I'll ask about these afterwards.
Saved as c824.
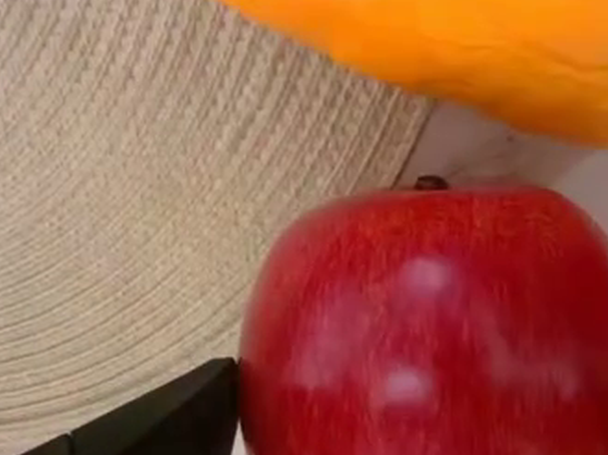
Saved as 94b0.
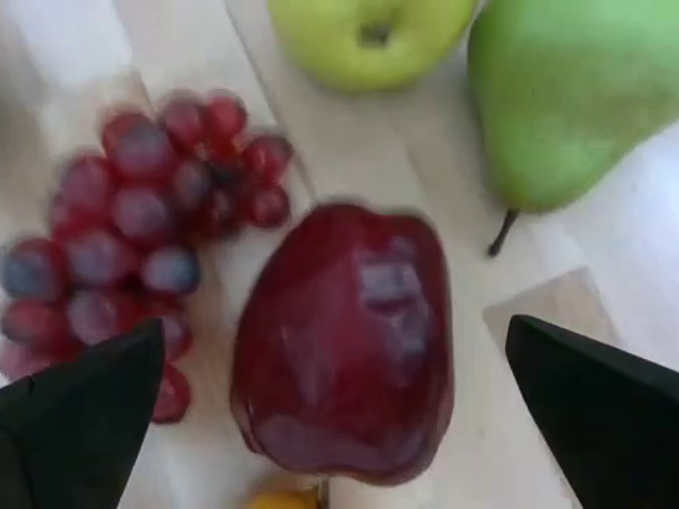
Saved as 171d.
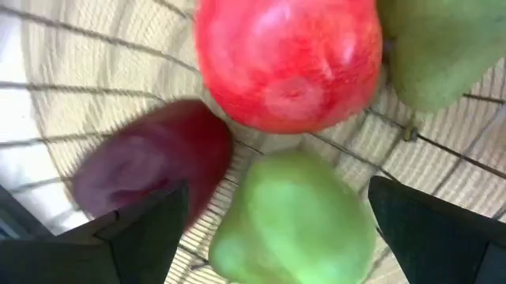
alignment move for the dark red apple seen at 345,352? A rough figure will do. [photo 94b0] right 3 mm / down 5 mm
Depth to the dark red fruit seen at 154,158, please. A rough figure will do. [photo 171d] 118 mm
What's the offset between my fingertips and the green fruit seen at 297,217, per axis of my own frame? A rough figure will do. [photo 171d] right 8 mm / down 12 mm / back 3 mm
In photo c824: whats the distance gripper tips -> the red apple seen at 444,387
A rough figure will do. 25 mm
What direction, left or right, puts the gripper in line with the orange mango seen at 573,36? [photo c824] right
